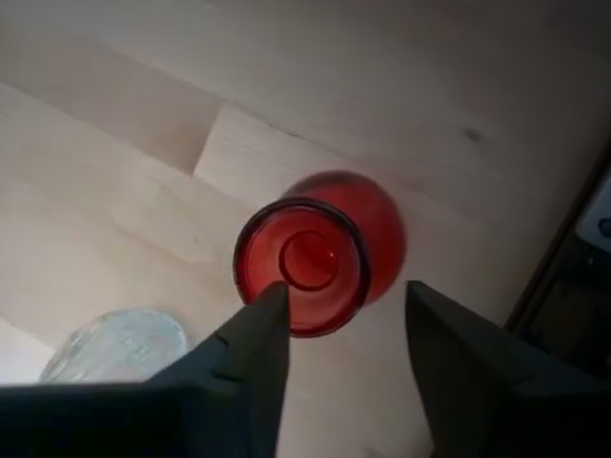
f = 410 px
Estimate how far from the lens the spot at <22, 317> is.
27.9cm
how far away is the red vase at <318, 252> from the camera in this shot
13.1cm
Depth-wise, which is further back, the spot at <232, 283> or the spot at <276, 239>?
The spot at <232, 283>
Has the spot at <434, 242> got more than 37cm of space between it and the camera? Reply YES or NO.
NO
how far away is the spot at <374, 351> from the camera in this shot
22.8cm
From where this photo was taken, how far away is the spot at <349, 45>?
21.5cm
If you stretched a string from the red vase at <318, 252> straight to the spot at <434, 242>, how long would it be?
10.6cm
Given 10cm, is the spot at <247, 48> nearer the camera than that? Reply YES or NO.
NO
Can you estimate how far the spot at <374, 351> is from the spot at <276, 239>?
12.6cm
